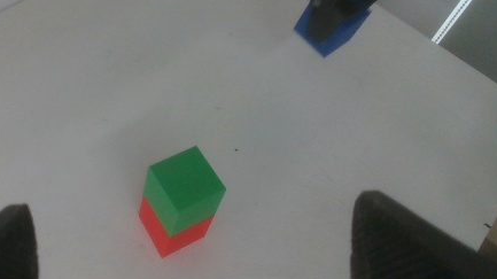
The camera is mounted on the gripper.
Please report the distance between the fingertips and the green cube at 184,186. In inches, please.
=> 11.9 inches
